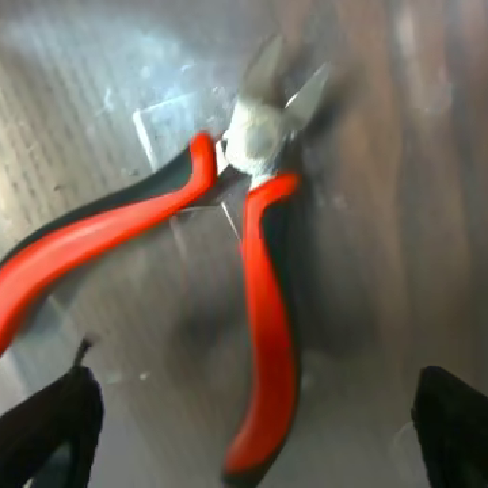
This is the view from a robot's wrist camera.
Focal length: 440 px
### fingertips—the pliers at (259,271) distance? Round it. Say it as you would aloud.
Three centimetres.

